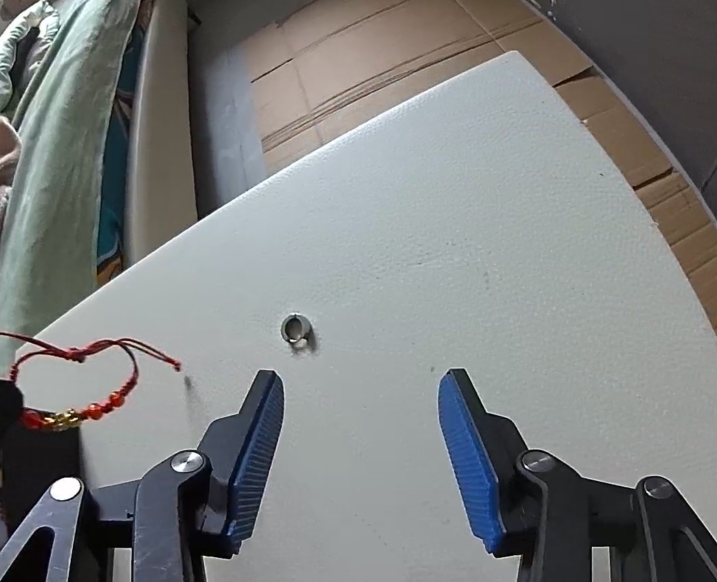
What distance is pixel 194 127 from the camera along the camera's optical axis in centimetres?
99.0

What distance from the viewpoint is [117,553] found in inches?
7.21

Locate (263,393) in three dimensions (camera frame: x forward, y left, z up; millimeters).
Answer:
(103, 24, -26)

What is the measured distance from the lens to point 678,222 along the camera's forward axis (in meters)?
0.495

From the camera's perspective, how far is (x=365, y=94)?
0.800m

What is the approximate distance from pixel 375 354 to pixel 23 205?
1.566 feet

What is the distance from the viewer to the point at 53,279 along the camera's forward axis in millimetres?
361

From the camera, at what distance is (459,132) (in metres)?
0.177

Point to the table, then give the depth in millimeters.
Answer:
(489, 247), 158 millimeters

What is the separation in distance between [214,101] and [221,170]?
10.38 inches

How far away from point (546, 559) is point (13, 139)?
704 mm

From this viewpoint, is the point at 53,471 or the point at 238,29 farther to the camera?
the point at 238,29

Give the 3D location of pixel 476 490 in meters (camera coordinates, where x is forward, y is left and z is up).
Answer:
(0.080, -0.025, -0.042)

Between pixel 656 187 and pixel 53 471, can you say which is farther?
pixel 656 187

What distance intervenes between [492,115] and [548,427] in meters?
0.133

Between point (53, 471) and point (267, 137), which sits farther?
point (267, 137)

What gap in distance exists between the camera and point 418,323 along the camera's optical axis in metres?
0.162

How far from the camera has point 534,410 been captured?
135mm

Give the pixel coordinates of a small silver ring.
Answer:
[295, 328]
